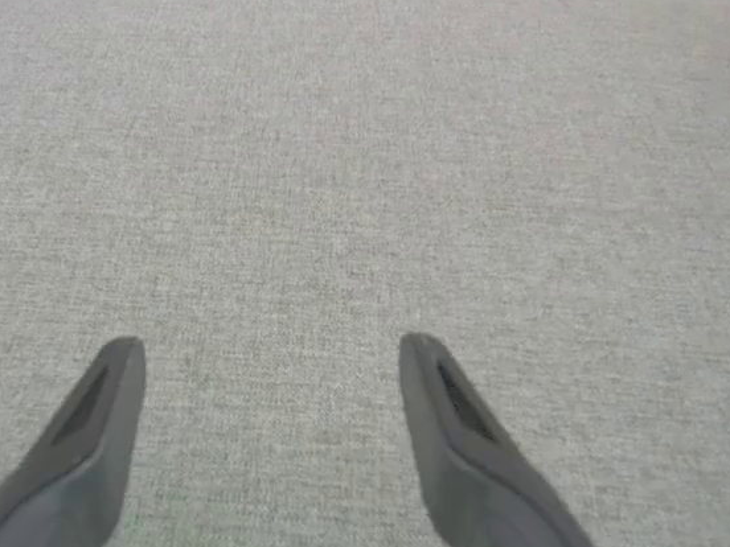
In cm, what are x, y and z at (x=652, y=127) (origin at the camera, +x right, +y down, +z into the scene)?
(9.8, -5.0, 24.5)

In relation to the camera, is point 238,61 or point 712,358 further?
point 238,61

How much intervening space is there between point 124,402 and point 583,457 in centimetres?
10.9

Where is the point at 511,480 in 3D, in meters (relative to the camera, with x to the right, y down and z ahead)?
(0.017, 0.024, 0.079)

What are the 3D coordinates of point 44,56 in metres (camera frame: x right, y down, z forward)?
(-0.130, -0.090, 0.251)

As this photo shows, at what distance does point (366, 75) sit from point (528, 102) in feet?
0.194

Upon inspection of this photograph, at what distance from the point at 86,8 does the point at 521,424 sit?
262 mm

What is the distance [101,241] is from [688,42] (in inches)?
10.06

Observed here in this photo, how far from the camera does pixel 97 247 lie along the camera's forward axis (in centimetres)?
18.1

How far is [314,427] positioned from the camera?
0.151m

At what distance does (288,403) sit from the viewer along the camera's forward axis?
0.506 feet

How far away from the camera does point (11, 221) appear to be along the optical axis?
0.185 meters

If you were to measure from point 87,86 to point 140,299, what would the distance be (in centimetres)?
11.2

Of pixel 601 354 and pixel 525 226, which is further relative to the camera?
pixel 525 226

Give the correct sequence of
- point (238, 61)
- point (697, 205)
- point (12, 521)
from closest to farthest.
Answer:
1. point (12, 521)
2. point (697, 205)
3. point (238, 61)

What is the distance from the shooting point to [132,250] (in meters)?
0.181

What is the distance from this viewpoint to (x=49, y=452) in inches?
2.98

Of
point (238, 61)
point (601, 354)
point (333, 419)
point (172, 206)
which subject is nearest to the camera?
point (333, 419)

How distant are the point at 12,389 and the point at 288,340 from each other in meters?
0.071

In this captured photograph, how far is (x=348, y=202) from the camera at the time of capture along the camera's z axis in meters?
0.202

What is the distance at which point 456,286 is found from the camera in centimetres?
18.4

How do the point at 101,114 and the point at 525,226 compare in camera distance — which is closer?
the point at 525,226

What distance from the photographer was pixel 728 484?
0.155 metres
